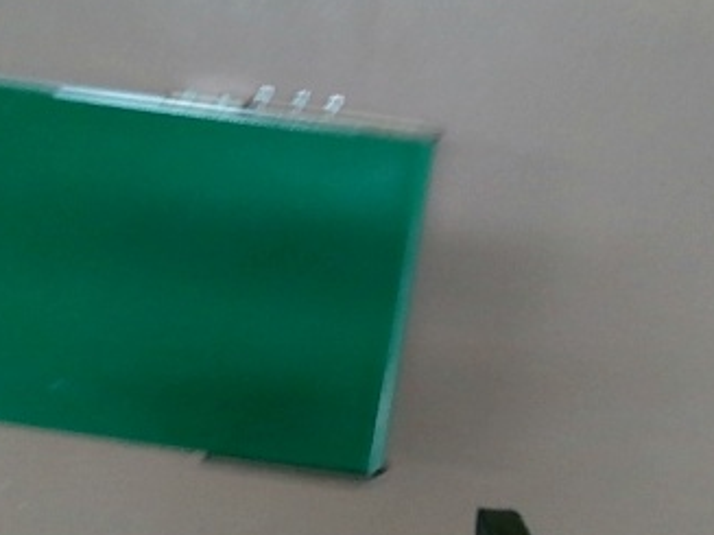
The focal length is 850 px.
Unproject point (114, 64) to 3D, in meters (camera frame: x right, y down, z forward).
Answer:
(-0.118, -0.099, 0.397)

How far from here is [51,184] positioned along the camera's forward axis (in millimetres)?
340

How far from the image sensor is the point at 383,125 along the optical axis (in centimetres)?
40.9

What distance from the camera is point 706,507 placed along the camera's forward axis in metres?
0.464

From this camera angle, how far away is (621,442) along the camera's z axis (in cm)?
45.3

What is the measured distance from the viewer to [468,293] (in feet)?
1.414

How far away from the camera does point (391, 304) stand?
0.362 metres

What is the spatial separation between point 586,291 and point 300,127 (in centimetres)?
17.9

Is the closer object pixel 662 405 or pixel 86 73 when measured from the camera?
pixel 86 73

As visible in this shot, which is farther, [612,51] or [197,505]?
[197,505]

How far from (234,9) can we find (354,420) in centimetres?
19.8

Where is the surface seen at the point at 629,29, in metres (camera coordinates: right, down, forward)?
(0.128, -0.113, 0.403)

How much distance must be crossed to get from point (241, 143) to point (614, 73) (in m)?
0.187

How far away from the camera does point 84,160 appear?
0.338m

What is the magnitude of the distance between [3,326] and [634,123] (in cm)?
30.6

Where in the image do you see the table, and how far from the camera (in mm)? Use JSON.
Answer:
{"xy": [677, 352], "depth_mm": 443}

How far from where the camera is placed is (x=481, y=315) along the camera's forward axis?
43.4 centimetres

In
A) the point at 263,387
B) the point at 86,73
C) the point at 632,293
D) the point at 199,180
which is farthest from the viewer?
the point at 632,293
